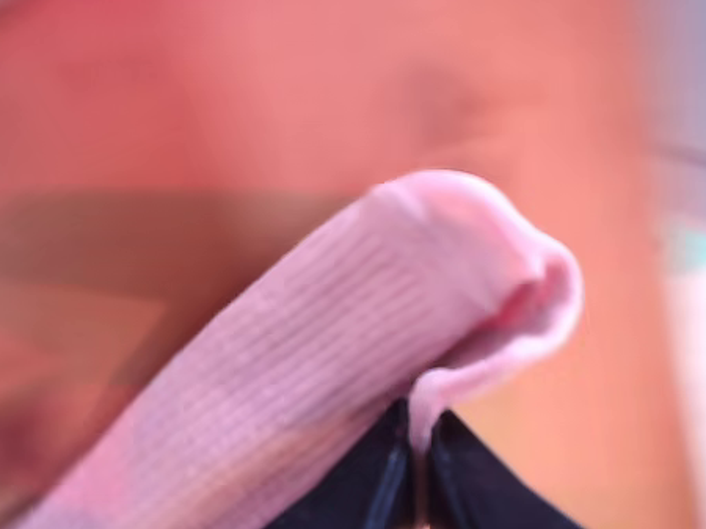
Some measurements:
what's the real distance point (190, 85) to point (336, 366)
Just about 57 millimeters.
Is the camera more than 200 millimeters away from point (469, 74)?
no
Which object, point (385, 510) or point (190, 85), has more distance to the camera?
Point (190, 85) is the more distant one.
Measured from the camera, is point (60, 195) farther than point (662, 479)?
no
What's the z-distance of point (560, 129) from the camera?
About 143 millimeters.
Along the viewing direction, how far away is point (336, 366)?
Looks like 128 millimeters.
